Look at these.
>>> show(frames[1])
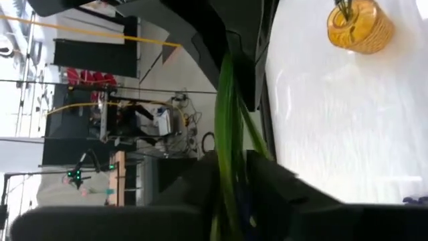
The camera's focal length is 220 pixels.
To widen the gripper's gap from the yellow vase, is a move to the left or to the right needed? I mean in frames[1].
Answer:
Left.
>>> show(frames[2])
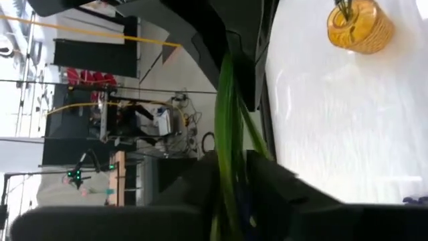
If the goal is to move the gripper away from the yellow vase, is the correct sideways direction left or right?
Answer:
Left.
